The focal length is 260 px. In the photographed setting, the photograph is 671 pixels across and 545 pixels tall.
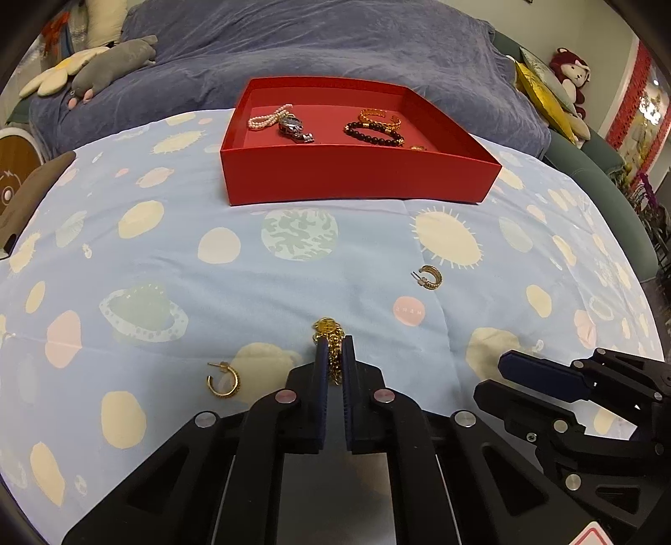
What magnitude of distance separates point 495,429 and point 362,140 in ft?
0.994

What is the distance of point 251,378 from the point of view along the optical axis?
0.389ft

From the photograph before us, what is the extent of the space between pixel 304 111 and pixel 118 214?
0.889ft

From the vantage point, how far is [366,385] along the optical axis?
8.7 centimetres

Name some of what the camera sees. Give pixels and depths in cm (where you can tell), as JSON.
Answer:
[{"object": "red tray", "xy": [356, 176], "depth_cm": 18.4}, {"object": "dark bead bracelet", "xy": [373, 132]}, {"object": "gold chain", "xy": [328, 335]}, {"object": "watch", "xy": [295, 128], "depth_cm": 24.3}, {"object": "gold hoop earring", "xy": [430, 276]}, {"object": "blue-covered sofa", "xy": [335, 42]}]

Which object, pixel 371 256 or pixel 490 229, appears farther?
pixel 490 229

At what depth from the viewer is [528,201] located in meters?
0.276

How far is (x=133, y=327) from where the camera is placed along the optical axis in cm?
11.9

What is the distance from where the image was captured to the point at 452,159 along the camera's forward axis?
0.594 feet

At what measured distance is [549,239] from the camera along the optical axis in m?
0.233

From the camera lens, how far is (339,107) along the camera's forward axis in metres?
0.326

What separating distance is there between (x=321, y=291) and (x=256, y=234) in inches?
2.40

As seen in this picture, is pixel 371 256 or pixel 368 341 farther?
pixel 371 256

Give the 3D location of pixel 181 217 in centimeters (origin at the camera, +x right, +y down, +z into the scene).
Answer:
(-11.9, -5.0, 17.0)

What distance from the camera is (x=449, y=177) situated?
0.647ft

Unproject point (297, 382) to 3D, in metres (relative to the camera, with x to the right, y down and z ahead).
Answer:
(-0.014, 0.036, 0.089)

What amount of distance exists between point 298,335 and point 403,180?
0.145 meters

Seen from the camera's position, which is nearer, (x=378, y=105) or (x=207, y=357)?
(x=207, y=357)
